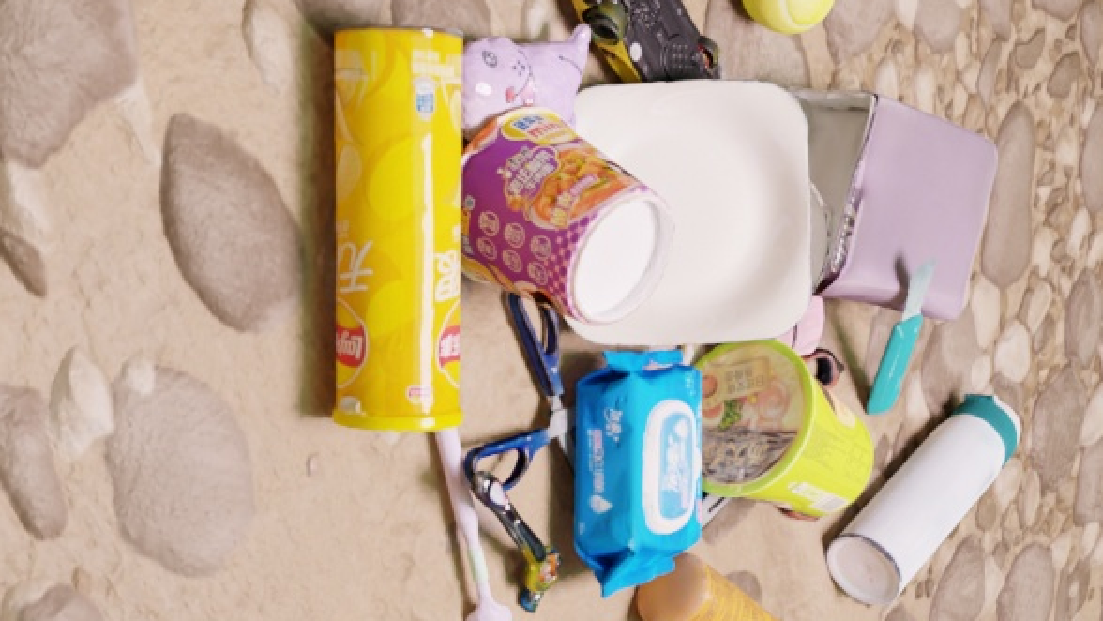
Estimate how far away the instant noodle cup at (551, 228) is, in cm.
98.8
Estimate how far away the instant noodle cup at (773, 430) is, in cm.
118.7
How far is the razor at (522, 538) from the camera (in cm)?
104.5
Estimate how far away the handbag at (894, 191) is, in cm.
125.1
